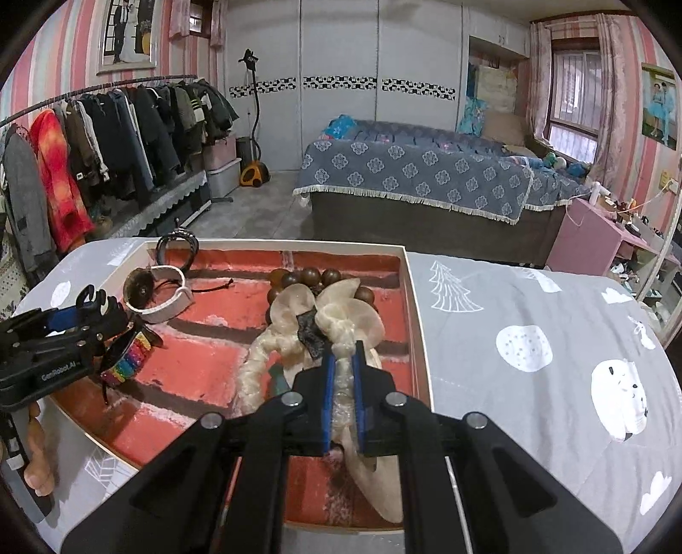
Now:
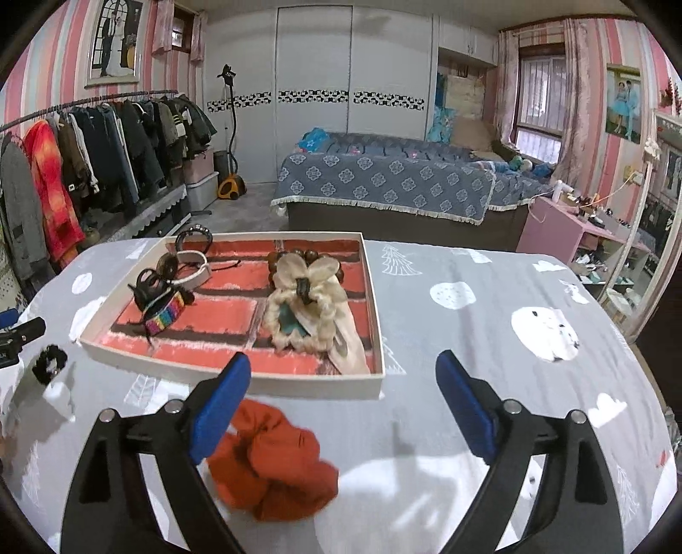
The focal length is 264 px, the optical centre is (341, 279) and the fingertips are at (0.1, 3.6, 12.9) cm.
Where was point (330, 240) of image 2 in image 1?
[358, 254]
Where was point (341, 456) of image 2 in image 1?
out of view
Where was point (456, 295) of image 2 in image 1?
[529, 348]
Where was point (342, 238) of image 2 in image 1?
[376, 252]
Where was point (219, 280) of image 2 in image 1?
[202, 309]
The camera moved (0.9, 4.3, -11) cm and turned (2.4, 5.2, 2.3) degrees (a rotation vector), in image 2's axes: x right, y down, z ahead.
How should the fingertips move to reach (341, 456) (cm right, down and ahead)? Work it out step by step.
Same point in image 1: out of view, so can't triangulate
Depth by eye ≈ 16.0 cm
Right of the camera ≈ 0.0 cm
Down from the camera ≈ 12.8 cm
From the fingertips = (right, down, depth) - fingertips = (0.0, 12.8, 16.0) - (0.1, 3.6, 12.9) = (-0.1, 9.2, 3.1) cm
Would closing now pinch that exact spot? no
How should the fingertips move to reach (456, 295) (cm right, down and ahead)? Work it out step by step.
Same point in image 1: (529, 348)
Lens distortion: too large to triangulate
Depth by eye ≈ 30.8 cm
Right of the camera ≈ 14.4 cm
Down from the camera ≈ 2.0 cm
From the fingertips = (right, down, depth) - fingertips = (14.4, 2.0, 30.8) - (0.1, 3.6, 12.9) = (14.3, -1.6, 17.9) cm
Would closing now pinch that exact spot? no
